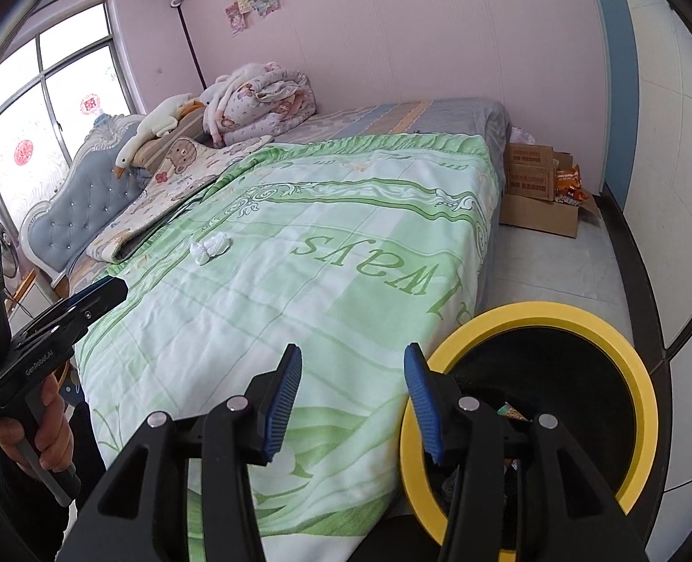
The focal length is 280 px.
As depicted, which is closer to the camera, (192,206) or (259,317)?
(259,317)

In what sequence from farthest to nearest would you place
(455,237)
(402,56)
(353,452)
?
(402,56), (455,237), (353,452)

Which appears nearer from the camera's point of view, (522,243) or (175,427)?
(175,427)

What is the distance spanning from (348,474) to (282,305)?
214 mm

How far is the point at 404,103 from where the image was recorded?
51.39 inches

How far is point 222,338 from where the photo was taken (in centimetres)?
32.1

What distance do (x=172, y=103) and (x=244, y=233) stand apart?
5.771 ft

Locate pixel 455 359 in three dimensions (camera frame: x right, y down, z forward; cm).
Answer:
(10.6, 7.7, 24.9)

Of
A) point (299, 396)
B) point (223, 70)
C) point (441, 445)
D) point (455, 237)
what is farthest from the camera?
point (223, 70)

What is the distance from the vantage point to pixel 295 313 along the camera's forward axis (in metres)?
0.323

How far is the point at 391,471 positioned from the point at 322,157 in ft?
2.672

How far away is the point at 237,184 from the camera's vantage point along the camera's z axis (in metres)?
0.851

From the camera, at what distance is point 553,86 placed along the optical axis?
832 millimetres

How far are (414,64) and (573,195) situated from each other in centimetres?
108.3

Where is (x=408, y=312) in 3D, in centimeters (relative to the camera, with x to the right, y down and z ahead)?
(6.8, 3.4, 29.8)

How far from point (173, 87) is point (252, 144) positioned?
1.606 m

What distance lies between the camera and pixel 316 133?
1.166m

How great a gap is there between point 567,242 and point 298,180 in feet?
3.921

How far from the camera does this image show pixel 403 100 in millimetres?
1369

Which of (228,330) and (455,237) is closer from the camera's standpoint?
(228,330)

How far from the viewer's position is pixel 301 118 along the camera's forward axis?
1.550 m

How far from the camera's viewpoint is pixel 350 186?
556 mm

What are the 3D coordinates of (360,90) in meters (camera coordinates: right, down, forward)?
(0.085, -1.186, 1.446)
